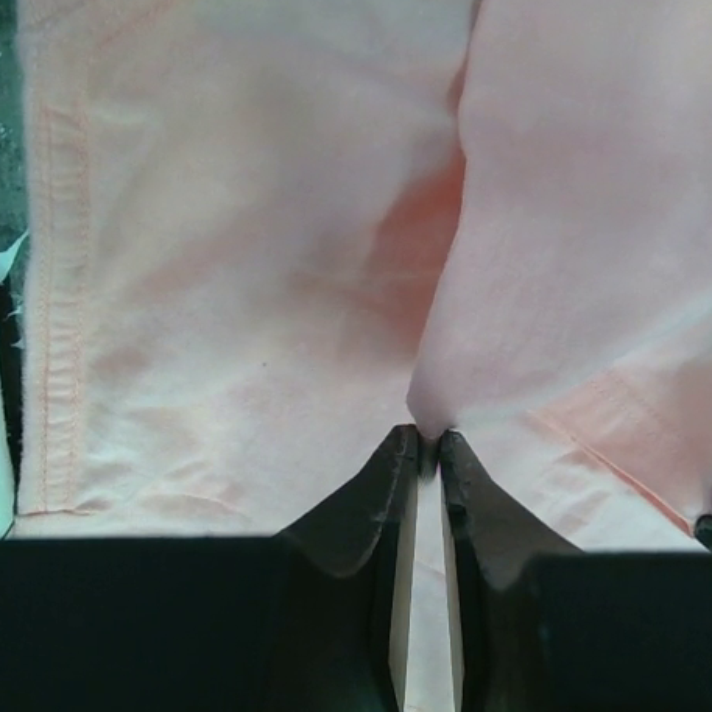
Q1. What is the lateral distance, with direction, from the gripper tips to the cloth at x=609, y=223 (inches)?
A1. Estimate: 2.1 in to the right.

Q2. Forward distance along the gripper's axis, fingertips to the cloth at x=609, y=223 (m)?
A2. That'd be 0.068 m.

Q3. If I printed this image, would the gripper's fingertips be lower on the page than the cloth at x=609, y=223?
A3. Yes.

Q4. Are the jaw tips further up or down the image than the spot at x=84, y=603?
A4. The jaw tips are further up in the image.

